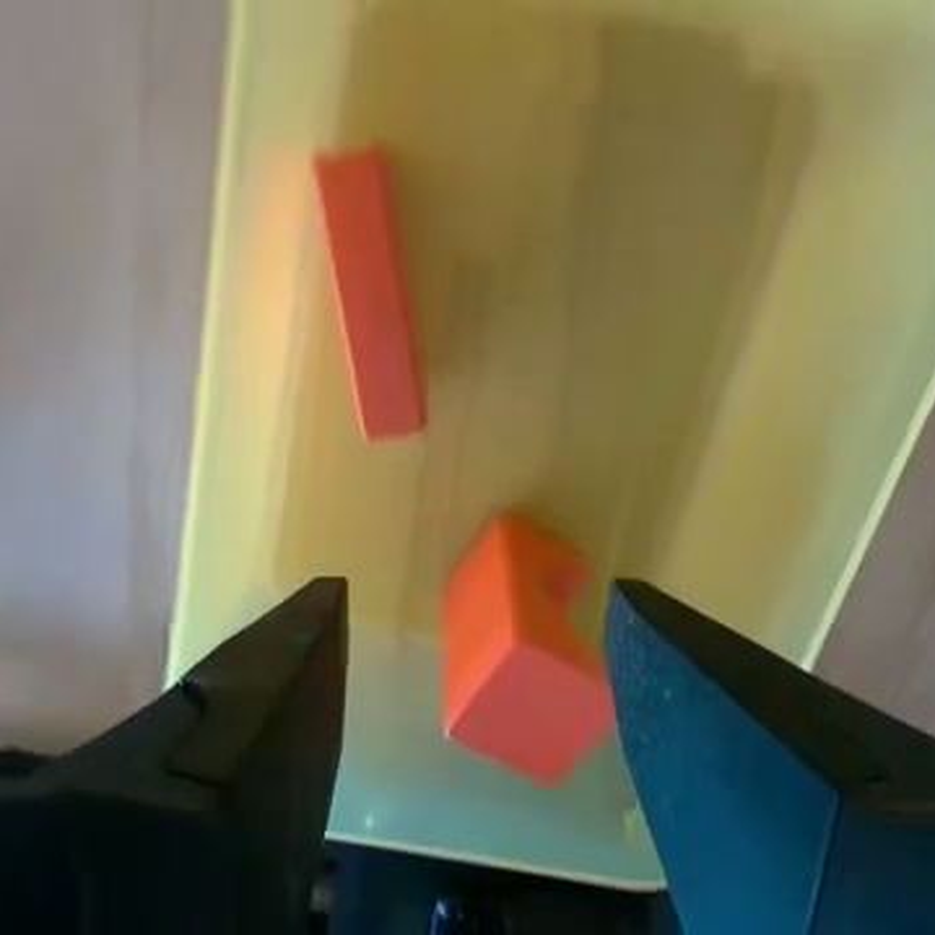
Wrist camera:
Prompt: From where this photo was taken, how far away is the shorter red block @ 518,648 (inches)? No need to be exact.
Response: Looks like 7 in.

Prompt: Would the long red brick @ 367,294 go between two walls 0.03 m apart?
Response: Yes

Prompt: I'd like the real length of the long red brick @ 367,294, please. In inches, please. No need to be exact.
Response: Somewhere around 2 in.

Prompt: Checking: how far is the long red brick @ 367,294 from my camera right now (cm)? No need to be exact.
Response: Its depth is about 18 cm.

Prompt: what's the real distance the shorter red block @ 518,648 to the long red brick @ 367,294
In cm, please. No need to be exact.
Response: Somewhere around 8 cm.

